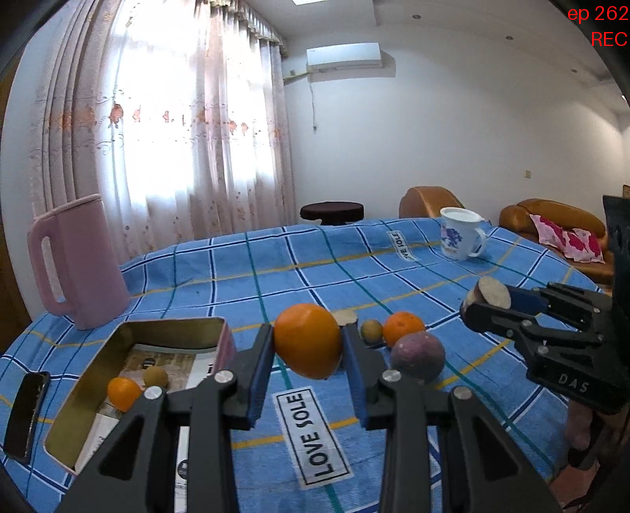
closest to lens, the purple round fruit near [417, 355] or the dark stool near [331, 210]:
purple round fruit
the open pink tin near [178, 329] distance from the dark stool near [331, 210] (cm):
197.3
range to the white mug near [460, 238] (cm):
42.5
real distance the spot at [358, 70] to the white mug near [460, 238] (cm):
255.6
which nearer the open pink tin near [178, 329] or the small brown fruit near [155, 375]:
small brown fruit
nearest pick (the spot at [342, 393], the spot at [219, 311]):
spot at [342, 393]
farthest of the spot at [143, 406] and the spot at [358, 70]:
spot at [358, 70]
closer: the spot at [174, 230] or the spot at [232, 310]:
spot at [232, 310]
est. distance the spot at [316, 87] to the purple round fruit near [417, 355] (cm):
284.5
